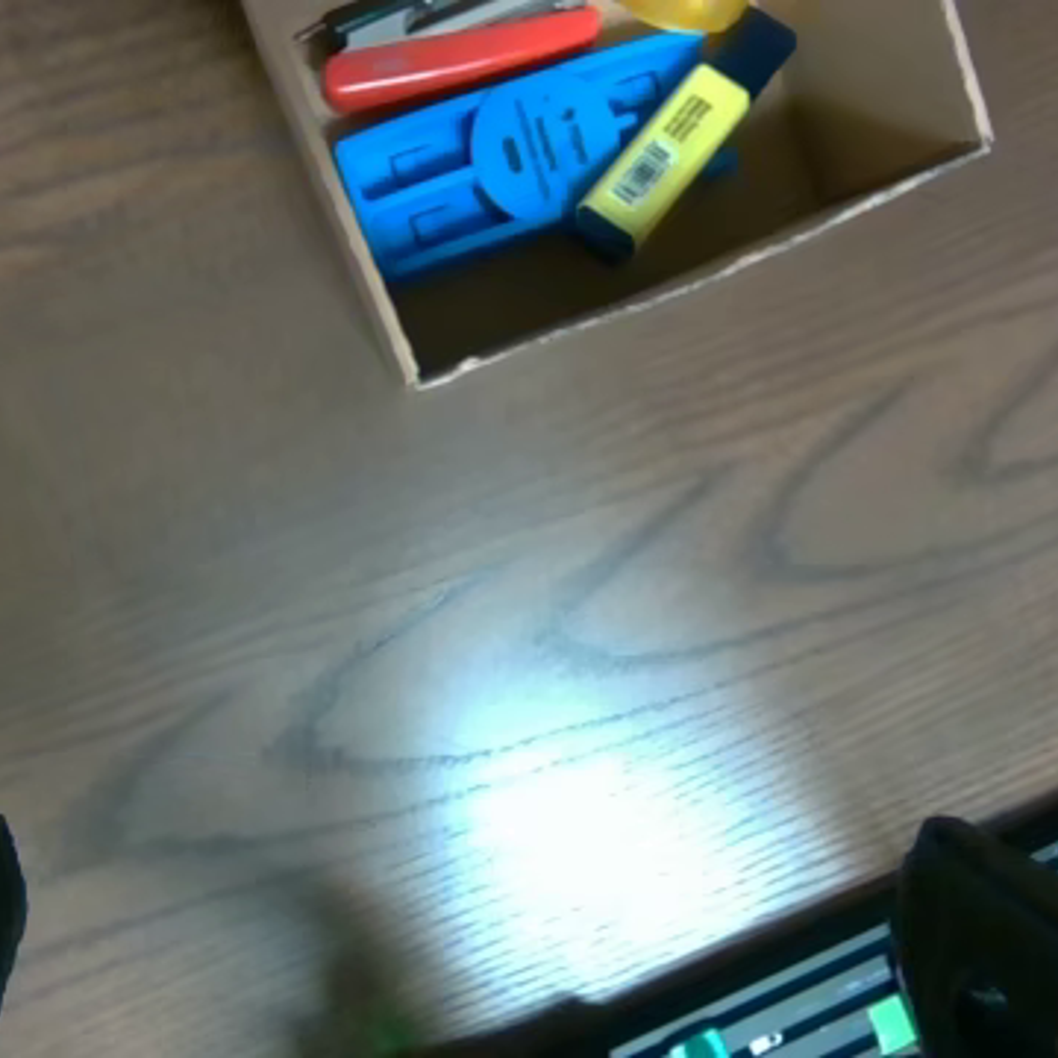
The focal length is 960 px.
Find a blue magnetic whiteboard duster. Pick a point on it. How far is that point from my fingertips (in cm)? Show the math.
Where the fingertips would meet: pixel (440, 867), depth ≈ 9.5 cm
Blue magnetic whiteboard duster: pixel (474, 171), depth ≈ 33.9 cm
Ahead = object depth - fingertip depth = 33.9 - 9.5 = 24.4 cm
Right of the fingertips ≈ 0.9 cm
Down from the fingertips ≈ -16.1 cm
Total distance = √(ahead² + right² + down²) = √(24.4² + 0.9² + (-16.1)²) = 29.2 cm
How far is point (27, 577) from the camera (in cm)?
37.2
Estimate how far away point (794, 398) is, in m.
0.391
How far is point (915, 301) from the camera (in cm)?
39.0
